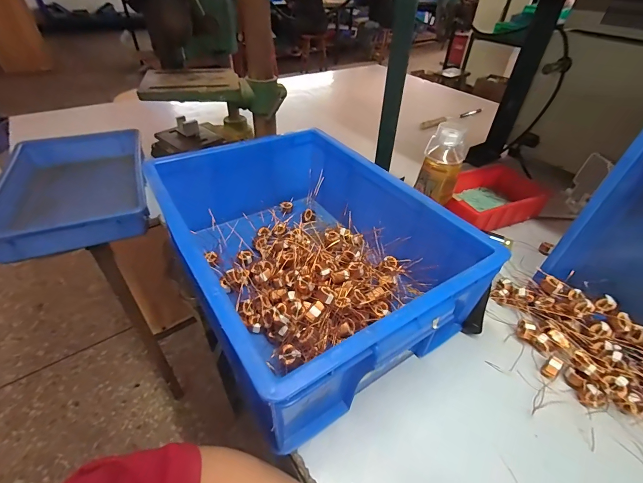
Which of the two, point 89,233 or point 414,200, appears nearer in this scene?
point 414,200

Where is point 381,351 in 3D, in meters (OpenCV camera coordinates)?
(0.052, 0.096, 0.281)

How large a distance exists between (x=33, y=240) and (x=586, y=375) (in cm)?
78.3

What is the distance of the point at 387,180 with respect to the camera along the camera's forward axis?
47.6 cm

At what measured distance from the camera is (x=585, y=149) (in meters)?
0.711

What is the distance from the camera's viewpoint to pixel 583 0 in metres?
0.617

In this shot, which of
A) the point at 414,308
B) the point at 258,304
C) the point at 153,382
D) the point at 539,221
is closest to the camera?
the point at 414,308

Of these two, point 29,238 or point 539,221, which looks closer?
point 29,238

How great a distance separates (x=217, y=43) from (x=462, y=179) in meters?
0.611

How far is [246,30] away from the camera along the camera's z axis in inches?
21.03

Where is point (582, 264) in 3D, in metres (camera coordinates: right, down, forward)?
(0.384, 0.034, 0.471)

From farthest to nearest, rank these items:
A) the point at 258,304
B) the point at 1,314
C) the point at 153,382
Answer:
the point at 1,314 > the point at 153,382 > the point at 258,304

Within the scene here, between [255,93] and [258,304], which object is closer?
[258,304]

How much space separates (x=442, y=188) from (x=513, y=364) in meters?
0.288

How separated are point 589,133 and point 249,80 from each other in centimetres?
72.9

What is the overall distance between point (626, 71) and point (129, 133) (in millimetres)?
1081

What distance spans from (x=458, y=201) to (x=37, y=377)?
138.7 cm

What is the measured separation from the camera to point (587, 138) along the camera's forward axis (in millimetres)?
705

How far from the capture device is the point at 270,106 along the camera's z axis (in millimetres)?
606

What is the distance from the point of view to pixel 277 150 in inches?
22.69

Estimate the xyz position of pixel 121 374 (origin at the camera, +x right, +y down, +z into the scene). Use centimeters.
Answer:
(-68.1, 45.1, 108.7)

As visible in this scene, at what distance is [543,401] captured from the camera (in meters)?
0.369

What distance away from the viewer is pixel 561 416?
1.187 ft
